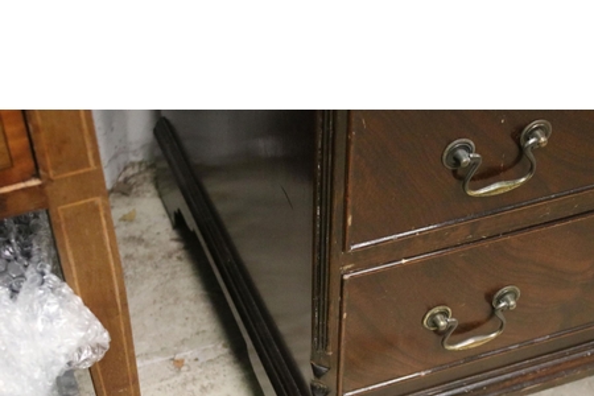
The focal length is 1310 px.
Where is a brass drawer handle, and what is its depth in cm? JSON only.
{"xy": [474, 160], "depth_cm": 123.2}
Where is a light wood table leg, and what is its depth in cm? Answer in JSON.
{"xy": [99, 292], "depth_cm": 119.0}
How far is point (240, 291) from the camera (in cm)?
157.6
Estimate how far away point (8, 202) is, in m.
1.098
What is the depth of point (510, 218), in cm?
132.8
